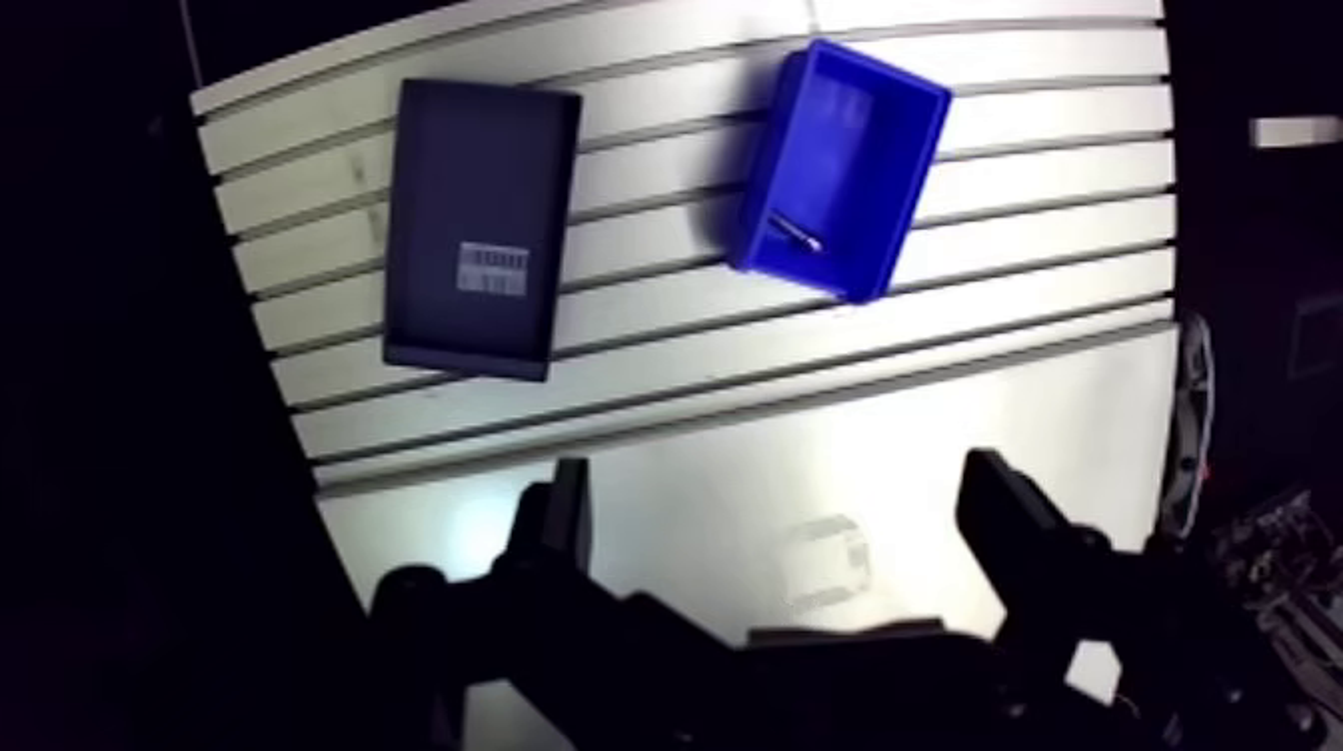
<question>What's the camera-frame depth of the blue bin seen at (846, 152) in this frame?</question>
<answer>53.4 cm, roughly.</answer>
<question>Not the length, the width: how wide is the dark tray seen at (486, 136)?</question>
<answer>12.6 cm or so.</answer>
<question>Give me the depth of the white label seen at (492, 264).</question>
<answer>54.7 cm, roughly.</answer>
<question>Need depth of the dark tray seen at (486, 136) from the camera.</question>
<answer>It's about 51.3 cm away.</answer>
